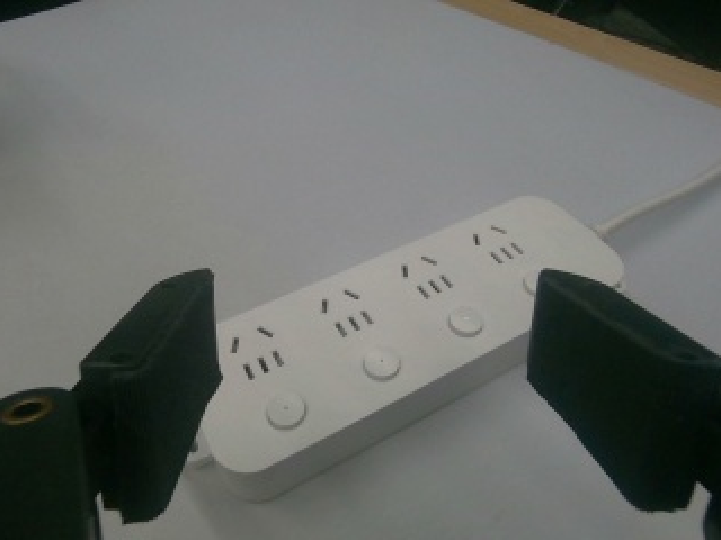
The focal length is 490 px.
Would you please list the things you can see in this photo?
I can see a white power strip with a white cable on a pale surface, a strip of light wood-coloured edging, and the two dark jaws of a gripper.
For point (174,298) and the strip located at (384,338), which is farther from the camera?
strip located at (384,338)
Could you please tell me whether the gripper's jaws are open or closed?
The gripper's jaws are open.
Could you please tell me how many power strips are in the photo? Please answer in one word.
One
